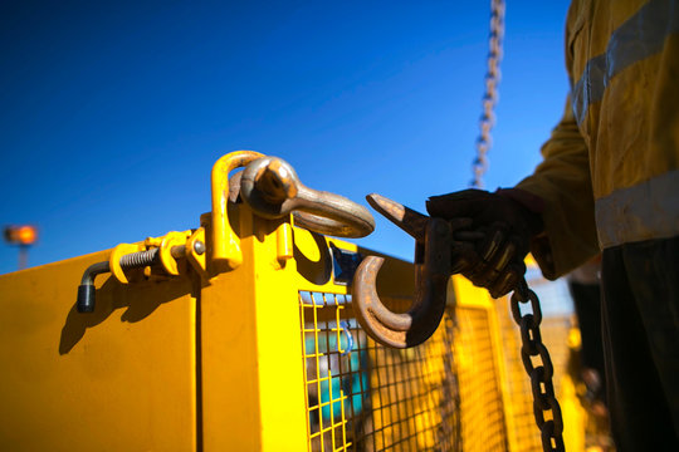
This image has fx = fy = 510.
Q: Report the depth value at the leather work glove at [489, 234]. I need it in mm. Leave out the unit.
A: 522
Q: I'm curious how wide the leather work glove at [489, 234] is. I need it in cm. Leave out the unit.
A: 11
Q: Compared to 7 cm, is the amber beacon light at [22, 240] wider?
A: yes
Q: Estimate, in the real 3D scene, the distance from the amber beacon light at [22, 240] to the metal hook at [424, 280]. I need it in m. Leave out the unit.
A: 2.94
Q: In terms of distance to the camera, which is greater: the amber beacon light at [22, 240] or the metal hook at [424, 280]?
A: amber beacon light
